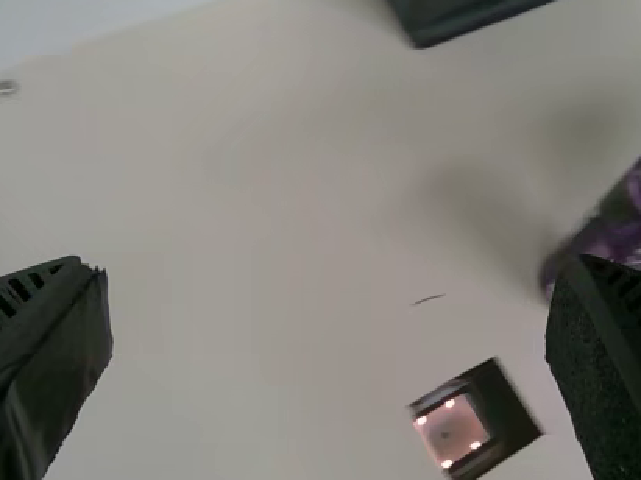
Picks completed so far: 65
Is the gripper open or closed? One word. Open
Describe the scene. Two dark gripper fingers reach in from the left and right over a pale, mostly empty surface. Near the bottom is a small dark square object with a pinkish face and bright spots, and a shiny purple and dark item sits at the right edge. Part of another dark object shows at the top.
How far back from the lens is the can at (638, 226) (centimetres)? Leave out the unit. 31.6
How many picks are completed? 65 picks have been completed so far.
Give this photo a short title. Gripper above a pale tabletop
